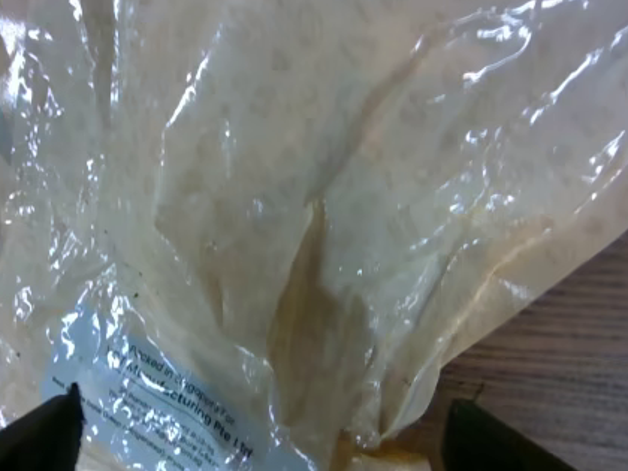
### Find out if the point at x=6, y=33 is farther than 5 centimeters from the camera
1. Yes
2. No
1

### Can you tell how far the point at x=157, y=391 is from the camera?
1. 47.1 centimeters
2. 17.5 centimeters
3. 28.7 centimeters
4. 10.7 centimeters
4

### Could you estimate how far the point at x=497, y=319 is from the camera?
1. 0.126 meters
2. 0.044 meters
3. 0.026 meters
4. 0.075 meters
1

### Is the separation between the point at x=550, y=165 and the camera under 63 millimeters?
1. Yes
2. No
2

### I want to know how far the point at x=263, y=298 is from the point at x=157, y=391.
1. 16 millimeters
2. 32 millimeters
2

